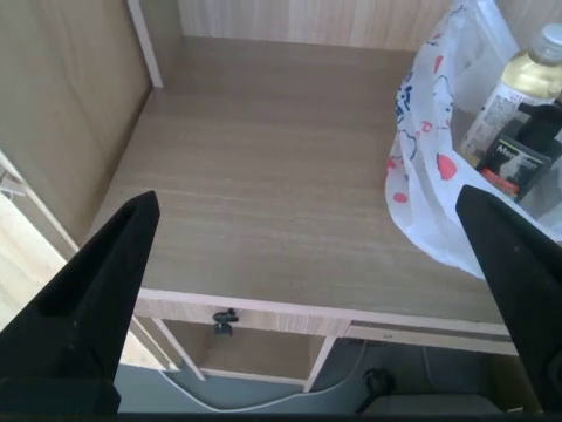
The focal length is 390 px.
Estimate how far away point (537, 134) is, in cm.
37.8
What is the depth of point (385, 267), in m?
0.419
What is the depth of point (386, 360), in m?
1.025
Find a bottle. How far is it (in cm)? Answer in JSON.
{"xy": [523, 151], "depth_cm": 39.6}
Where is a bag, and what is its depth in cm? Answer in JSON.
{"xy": [477, 53], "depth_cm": 51.3}
